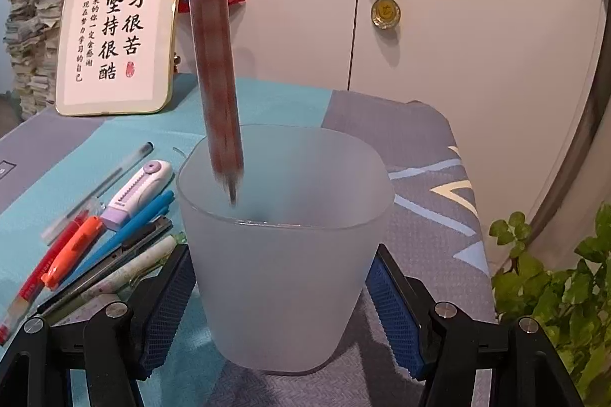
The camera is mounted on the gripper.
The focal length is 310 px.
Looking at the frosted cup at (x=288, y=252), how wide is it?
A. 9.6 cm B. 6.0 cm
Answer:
B
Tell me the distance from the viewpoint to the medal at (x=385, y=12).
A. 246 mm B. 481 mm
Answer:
B
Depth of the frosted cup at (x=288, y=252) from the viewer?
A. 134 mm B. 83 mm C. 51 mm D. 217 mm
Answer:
B
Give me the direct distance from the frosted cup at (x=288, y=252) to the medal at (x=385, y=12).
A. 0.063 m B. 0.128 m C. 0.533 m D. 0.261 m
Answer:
C
